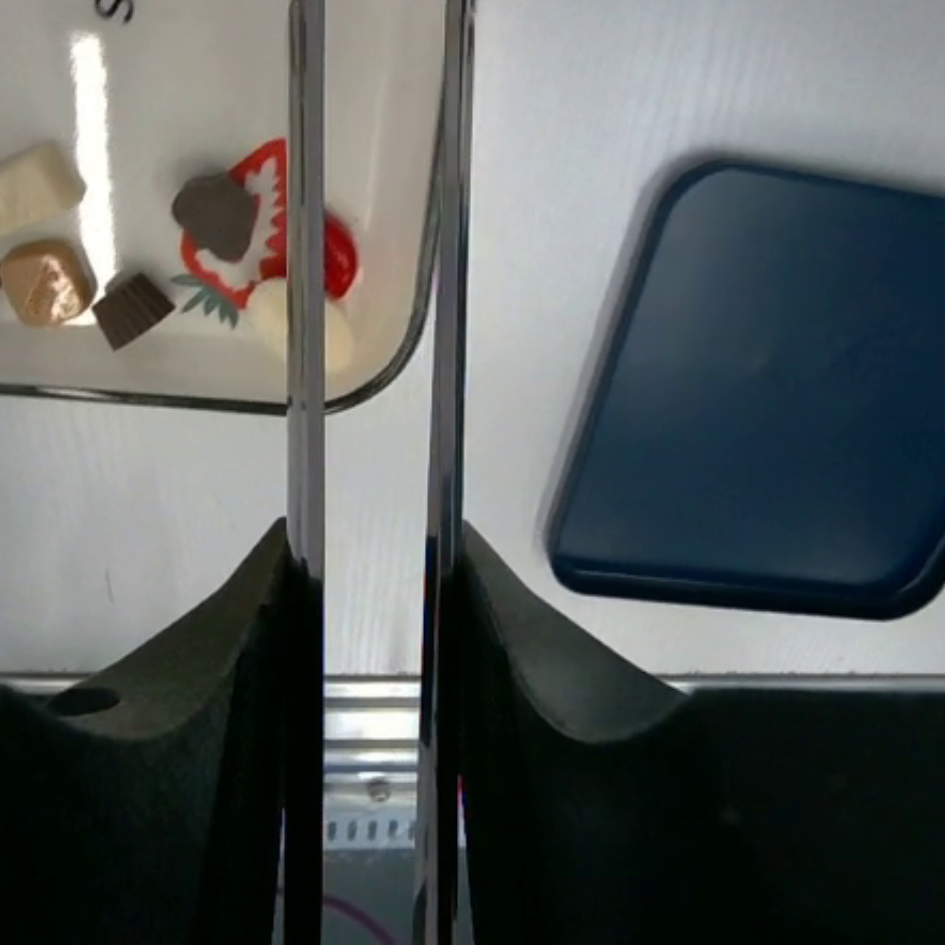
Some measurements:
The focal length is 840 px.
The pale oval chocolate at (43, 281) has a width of 2.7 cm.
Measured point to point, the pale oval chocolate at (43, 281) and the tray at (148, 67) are 7.6 cm apart.
